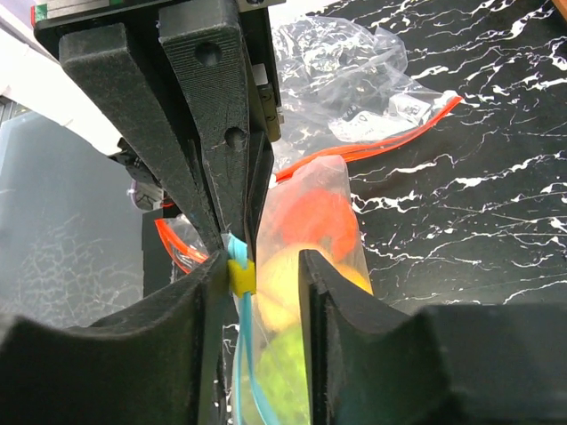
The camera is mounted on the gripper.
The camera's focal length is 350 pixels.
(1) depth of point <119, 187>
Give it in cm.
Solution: around 61.8 cm
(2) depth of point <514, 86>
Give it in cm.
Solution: around 45.1 cm
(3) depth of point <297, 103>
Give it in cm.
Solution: around 54.1 cm
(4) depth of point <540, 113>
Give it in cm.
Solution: around 42.9 cm
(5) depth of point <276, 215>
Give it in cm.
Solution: around 35.2 cm
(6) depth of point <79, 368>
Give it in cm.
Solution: around 4.9 cm
